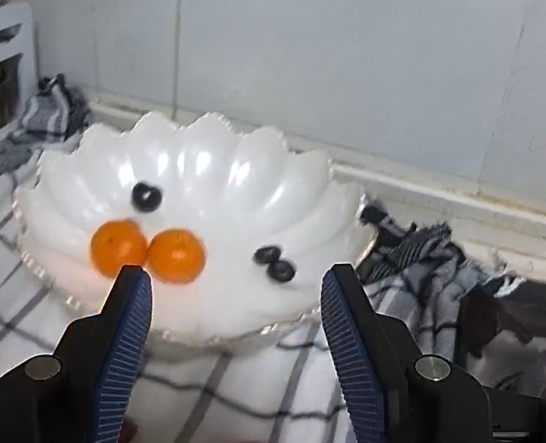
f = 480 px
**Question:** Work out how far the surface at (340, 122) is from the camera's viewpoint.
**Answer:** 47.0 centimeters.

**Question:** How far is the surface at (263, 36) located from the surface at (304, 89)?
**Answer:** 6.6 centimeters.

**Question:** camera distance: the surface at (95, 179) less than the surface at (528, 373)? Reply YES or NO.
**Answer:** NO.

